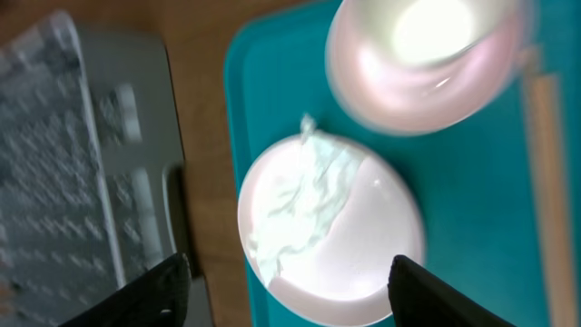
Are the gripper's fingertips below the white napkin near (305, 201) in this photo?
Yes.
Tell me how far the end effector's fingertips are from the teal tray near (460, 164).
Measured at the fingertips, my distance to the teal tray is 20.2 cm.
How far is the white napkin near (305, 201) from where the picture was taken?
The distance from the camera to the white napkin is 30.8 cm.
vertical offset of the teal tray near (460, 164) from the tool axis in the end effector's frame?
The up/down offset of the teal tray near (460, 164) from the tool axis, in the tool frame, is 2.9 cm down.
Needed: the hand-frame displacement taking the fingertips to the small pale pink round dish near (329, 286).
Reaching the small pale pink round dish near (329, 286) means the fingers travel 4.3 cm to the right, 17.5 cm down and 15.4 cm forward.
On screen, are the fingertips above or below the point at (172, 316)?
The fingertips appear above the point at (172, 316) in the picture.
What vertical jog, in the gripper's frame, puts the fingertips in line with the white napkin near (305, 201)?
The TCP, moving up or down in the gripper frame to center on the white napkin near (305, 201), needs to go 9.4 cm down.
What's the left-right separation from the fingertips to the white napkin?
The TCP must translate sideways to align with the white napkin, by 1.7 cm to the right.
